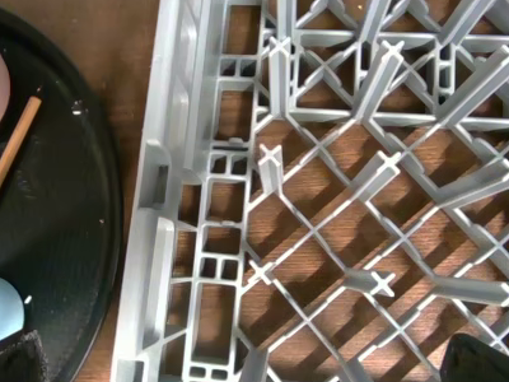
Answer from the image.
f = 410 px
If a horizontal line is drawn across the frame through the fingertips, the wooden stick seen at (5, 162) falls above it.
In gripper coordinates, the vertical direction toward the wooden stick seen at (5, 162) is down.
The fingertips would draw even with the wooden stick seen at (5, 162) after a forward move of 21.1 cm.
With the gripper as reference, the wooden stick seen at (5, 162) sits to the left.
